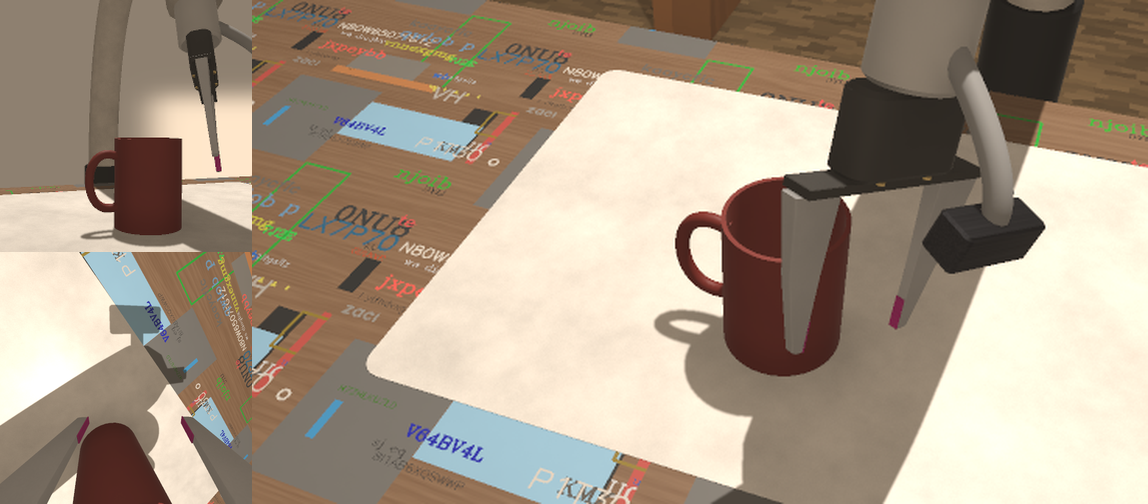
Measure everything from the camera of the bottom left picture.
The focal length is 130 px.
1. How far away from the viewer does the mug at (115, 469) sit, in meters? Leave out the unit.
0.103
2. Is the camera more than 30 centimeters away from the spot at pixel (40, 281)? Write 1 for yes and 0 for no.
0
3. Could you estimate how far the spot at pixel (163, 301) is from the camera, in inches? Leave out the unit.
6.7
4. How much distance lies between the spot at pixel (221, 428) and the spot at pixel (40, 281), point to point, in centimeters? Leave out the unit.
34.9
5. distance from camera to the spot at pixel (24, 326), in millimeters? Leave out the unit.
138
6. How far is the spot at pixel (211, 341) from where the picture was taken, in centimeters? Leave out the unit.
19.9
